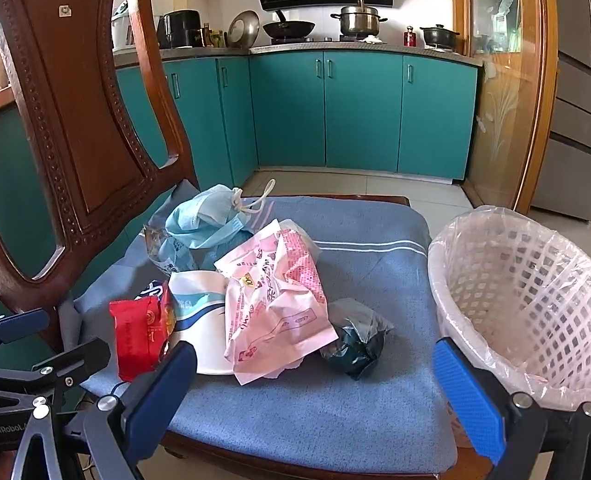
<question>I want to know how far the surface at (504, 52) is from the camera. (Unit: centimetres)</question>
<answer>approximately 84 centimetres</answer>
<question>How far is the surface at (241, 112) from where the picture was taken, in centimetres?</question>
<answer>approximately 142 centimetres</answer>
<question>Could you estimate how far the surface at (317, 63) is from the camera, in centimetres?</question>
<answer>approximately 133 centimetres</answer>
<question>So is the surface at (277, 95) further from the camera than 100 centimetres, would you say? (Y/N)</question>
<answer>Y</answer>
